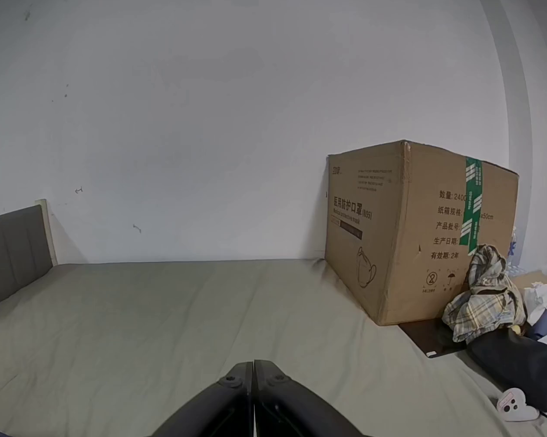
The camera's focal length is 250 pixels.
pixel (x=342, y=161) vs pixel (x=203, y=203) farther: pixel (x=203, y=203)
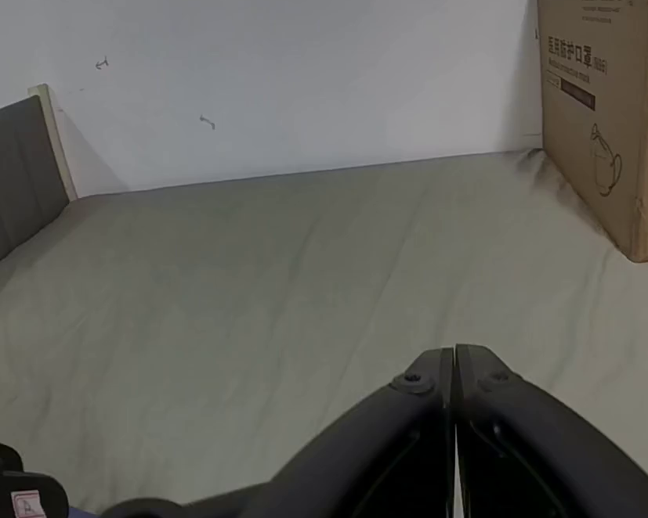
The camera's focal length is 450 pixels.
pixel (x=367, y=232) vs pixel (x=91, y=174) farther: pixel (x=91, y=174)
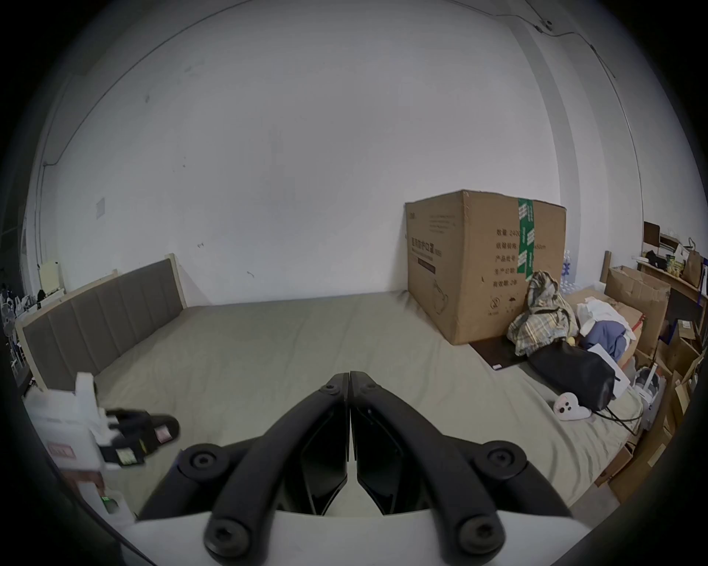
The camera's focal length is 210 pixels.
pixel (x=503, y=246) vs pixel (x=442, y=415) farther: pixel (x=503, y=246)
